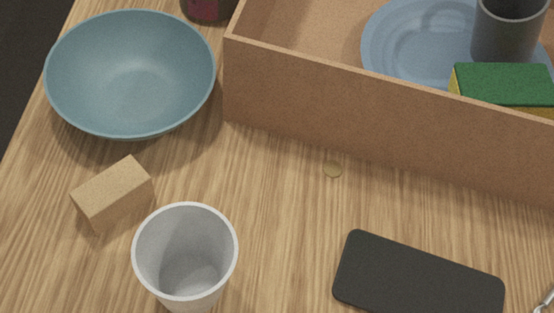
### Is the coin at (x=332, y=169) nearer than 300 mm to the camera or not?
no

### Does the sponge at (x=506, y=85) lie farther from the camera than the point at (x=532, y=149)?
yes

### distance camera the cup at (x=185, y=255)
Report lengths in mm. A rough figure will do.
486 mm

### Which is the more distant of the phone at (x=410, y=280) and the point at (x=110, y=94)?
the point at (x=110, y=94)

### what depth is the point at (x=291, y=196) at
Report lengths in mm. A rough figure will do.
532 mm

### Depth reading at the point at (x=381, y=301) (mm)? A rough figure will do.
477 mm

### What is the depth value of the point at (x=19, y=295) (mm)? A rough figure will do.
462 mm

